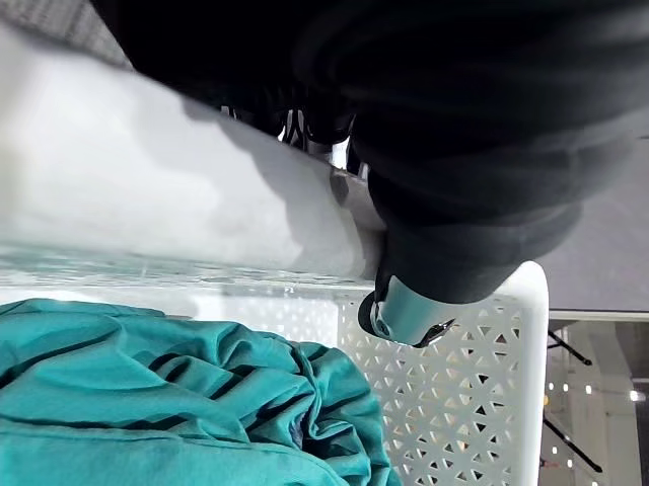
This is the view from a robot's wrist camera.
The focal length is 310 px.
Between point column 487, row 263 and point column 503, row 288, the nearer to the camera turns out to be point column 487, row 263.
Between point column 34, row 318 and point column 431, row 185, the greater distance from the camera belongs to point column 34, row 318.
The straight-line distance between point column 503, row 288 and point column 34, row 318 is 20.5 cm.
